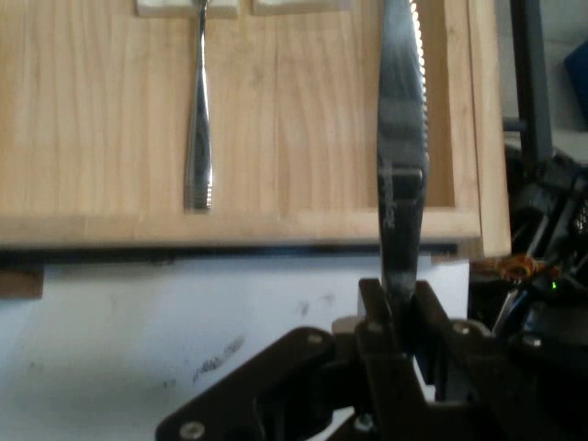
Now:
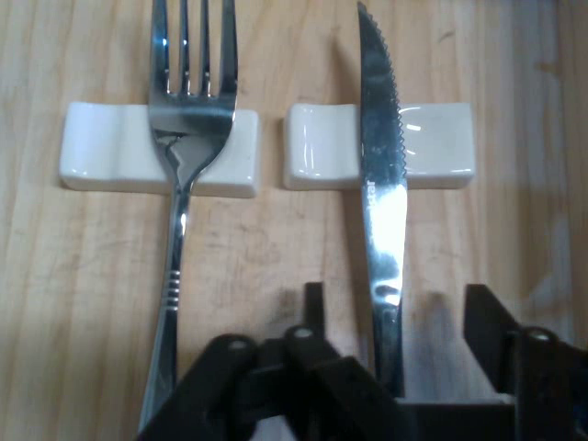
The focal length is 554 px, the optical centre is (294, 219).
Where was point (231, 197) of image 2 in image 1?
[225, 19]
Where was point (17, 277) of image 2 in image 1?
[118, 62]
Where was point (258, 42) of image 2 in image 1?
out of view
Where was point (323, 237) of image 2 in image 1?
[275, 38]
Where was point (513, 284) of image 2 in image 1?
[373, 58]
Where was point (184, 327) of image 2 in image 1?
[206, 85]
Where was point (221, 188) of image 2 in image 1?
[220, 12]
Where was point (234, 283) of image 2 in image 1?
[230, 63]
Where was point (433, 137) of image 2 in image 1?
out of view
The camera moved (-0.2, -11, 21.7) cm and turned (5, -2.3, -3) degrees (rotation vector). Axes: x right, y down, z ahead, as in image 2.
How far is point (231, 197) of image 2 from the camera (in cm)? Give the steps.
Same point in image 1: (225, 19)
Lens distortion: small
With the camera's turn undone = (225, 19) rotated by (-5, 2.3, 3) degrees = (258, 70)
Shift in y = 70 - 197 = -127 px
Pixels from centre = 70 - 219 = -149 px
Depth = (focal length * move down - pixels from centre * move ahead) / shift = (554 * (-11) - (-149) * 21.7) / (-127) = (-6094 - (-3233.3)) / (-127) = -2860.7 / (-127) = 22.5 cm
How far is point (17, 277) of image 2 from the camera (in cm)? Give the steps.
Same point in image 1: (118, 62)
Lens distortion: small
With the camera's turn undone = (118, 62) rotated by (-5, 2.3, 3) degrees = (152, 106)
Shift in y = 106 - 277 = -171 px
Pixels from centre = 106 - 219 = -113 px
Depth = (focal length * move down - pixels from centre * move ahead) / shift = (554 * (-11) - (-113) * 21.7) / (-171) = (-6094 - (-2452.1)) / (-171) = -3641.9 / (-171) = 21.3 cm
